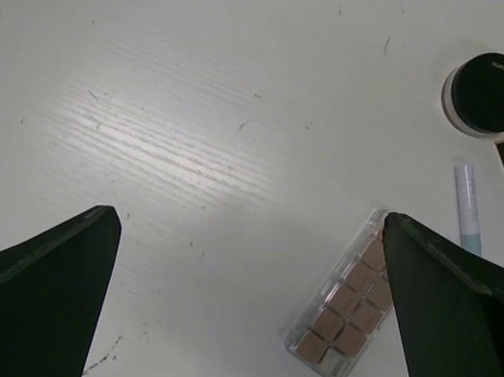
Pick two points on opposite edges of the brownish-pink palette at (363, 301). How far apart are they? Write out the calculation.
Physical size ≈ 4.9 cm
Edge pixels: (330, 278), (385, 316)
Apparent size = √((385 - 330)² + (316 - 278)²) = 67 px
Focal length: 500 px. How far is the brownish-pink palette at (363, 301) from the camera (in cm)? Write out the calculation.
Distance = focal length · physical size / apparent size = 500 · 4.9 / 67 = 36.6 cm
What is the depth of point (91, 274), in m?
0.129
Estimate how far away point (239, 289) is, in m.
0.372
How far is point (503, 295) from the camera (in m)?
0.083
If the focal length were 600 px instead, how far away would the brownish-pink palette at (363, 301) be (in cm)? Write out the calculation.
Distance = focal length · physical size / apparent size = 600 · 4.9 / 67 = 43.9 cm
